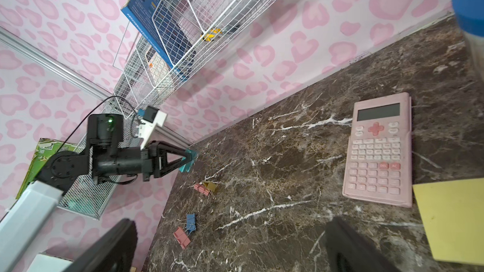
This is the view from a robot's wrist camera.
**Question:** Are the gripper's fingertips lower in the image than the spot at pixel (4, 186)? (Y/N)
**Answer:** Y

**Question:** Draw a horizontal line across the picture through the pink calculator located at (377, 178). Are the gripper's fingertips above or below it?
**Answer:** below

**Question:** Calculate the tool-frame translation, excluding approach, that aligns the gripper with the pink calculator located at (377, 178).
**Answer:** 0.209 meters right, then 0.107 meters down

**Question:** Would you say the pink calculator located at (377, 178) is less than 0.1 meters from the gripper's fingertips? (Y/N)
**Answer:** N

